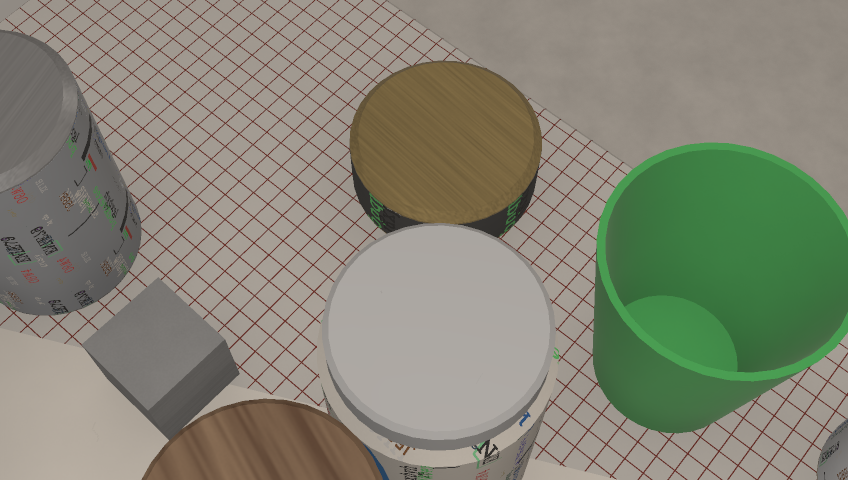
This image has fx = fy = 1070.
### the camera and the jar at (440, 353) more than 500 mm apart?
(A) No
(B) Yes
A

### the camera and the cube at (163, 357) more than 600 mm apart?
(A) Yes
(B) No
B

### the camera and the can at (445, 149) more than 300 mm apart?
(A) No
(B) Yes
B

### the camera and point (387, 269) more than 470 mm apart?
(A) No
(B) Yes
A

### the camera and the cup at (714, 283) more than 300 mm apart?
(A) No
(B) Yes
B

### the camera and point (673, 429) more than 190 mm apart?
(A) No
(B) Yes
B

